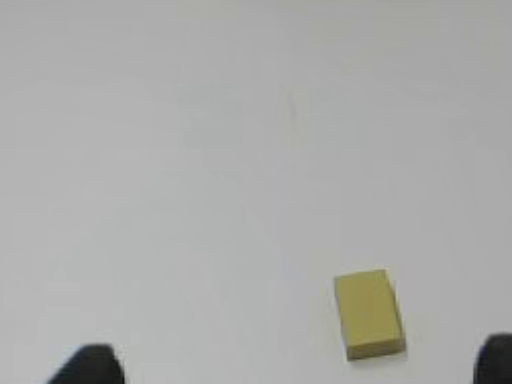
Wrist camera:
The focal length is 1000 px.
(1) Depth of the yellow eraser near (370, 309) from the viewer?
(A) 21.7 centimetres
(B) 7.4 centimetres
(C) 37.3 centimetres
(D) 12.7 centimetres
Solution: C
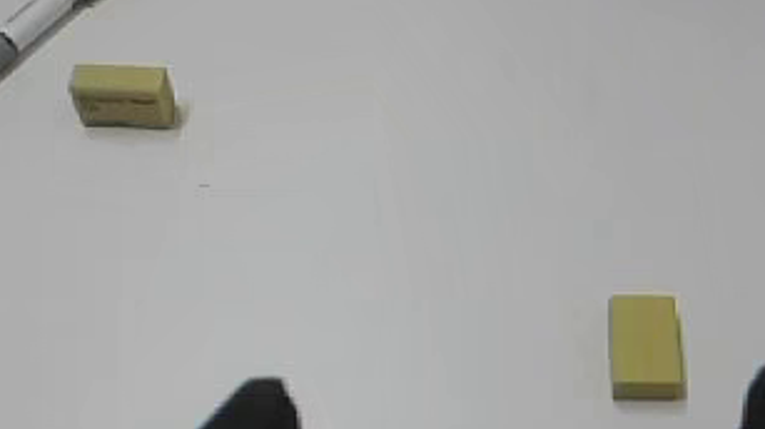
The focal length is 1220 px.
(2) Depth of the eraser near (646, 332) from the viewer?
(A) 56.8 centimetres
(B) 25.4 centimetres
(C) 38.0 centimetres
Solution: C
